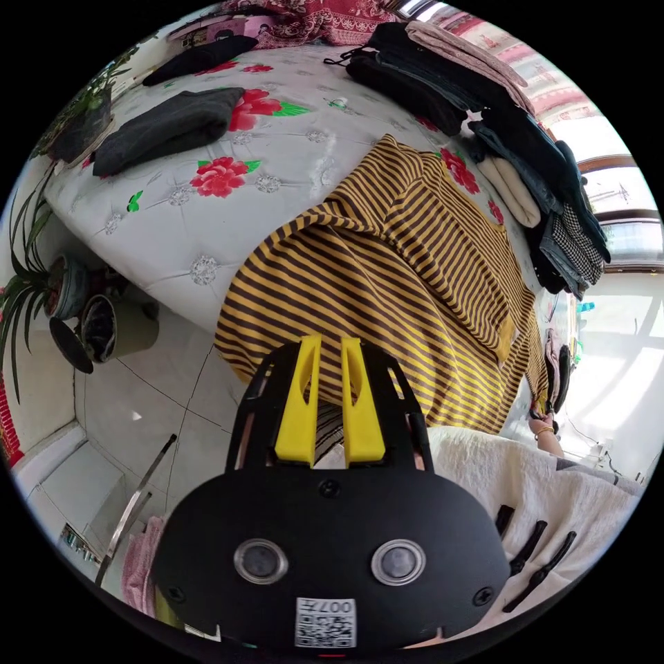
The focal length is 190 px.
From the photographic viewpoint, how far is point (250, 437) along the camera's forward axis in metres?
0.064

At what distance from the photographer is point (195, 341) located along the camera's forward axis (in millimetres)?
912

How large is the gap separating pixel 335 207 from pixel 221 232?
0.160 meters

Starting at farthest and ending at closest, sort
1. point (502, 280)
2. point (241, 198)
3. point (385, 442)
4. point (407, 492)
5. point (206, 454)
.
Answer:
point (206, 454) > point (502, 280) > point (241, 198) > point (385, 442) > point (407, 492)

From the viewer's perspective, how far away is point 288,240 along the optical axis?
0.228m

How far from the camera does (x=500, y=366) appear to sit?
0.381 meters

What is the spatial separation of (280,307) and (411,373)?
21.6 centimetres

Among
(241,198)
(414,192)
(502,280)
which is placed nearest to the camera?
(241,198)

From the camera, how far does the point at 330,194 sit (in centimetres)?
23.4

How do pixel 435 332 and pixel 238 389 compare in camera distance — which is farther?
pixel 238 389

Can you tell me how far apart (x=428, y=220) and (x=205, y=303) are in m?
0.390

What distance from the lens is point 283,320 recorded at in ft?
0.763

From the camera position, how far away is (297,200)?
241 millimetres

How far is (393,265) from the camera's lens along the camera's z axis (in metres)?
0.273

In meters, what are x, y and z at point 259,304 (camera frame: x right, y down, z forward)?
(-0.090, -0.039, 0.221)

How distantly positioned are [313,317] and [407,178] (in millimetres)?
295

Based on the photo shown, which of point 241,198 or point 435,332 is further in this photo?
point 435,332

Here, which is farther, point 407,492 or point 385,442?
point 385,442

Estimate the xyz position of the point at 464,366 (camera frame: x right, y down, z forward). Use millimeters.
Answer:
(263, 58, 336)

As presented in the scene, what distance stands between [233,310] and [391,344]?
0.215m

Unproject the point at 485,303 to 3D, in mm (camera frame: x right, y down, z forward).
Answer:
(332, -74, 345)

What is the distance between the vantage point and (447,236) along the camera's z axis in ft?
1.023

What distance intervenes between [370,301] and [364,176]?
213 mm
